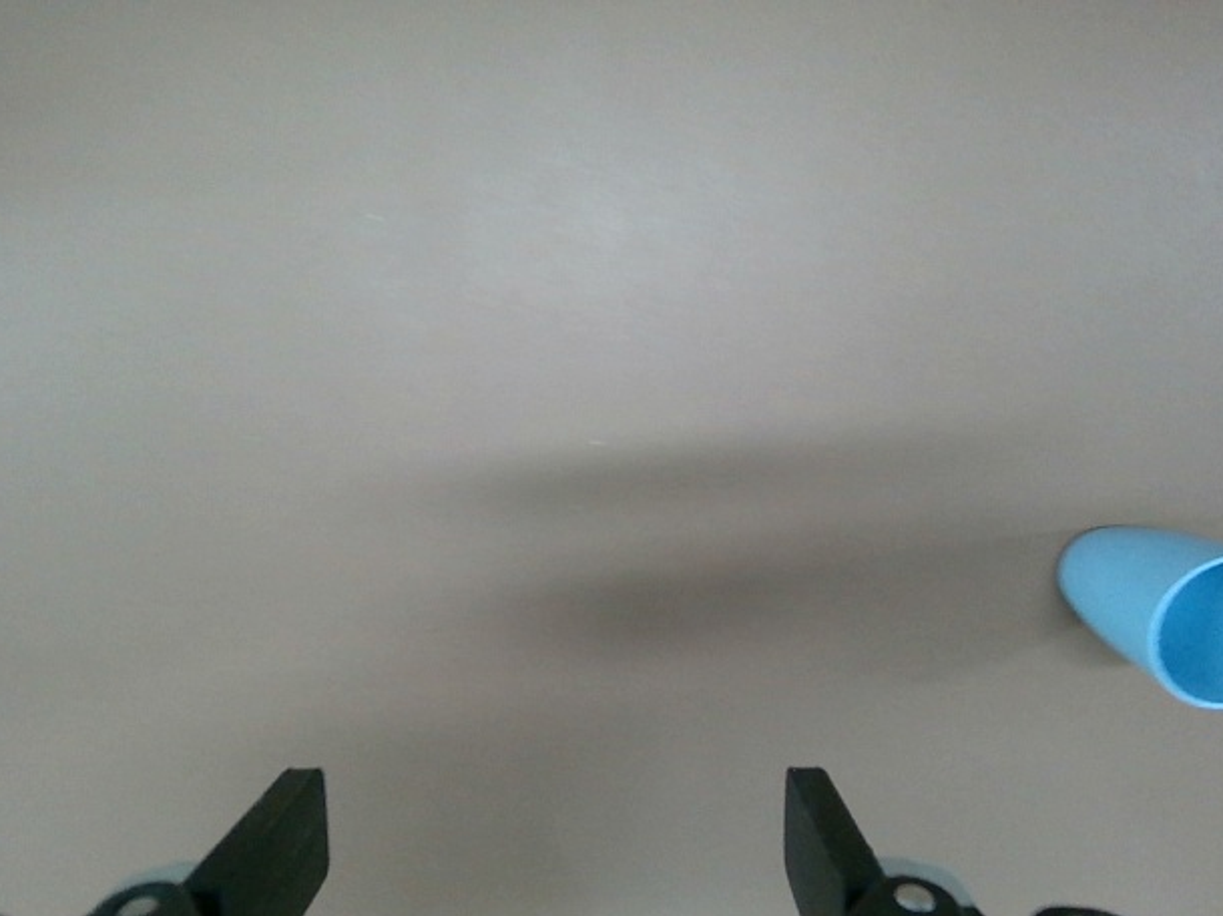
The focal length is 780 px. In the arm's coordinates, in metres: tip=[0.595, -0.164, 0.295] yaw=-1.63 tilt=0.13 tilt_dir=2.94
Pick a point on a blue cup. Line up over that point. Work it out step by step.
Blue cup: pixel (1155, 591)
Spot straight below the gripper: (598, 481)
Offset right in the picture: about 0.283 m
Offset up in the picture: about -0.045 m
Picture right, in the arm's axes = (cos(yaw), sin(yaw)) = (cos(-1.63), sin(-1.63)) = (-0.059, -0.998)
Picture up, in the arm's axes = (-sin(yaw), cos(yaw)) = (0.998, -0.059)
Move = offset right * picture right + offset up * picture up = 0.283 * (-0.059, -0.998) + (-0.045) * (0.998, -0.059) = (-0.062, -0.280) m
Target = tip + move = (0.595, -0.164) + (-0.062, -0.280) = (0.533, -0.444) m
Distance to move = sqrt((-0.062)^2 + (-0.280)^2) = 0.287 m
Lined up to begin with (within 0.02 m)? 0.287 >= 0.02, so no
